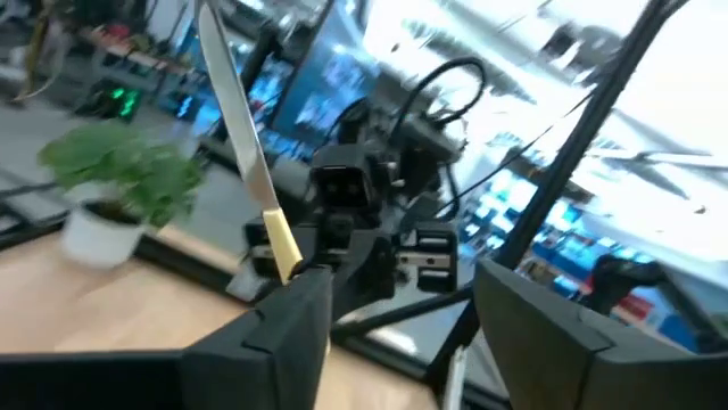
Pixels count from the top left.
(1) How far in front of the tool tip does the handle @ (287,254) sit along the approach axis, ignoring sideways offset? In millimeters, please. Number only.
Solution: 85
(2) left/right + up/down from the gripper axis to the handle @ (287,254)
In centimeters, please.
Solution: 5.4 left, 3.7 down
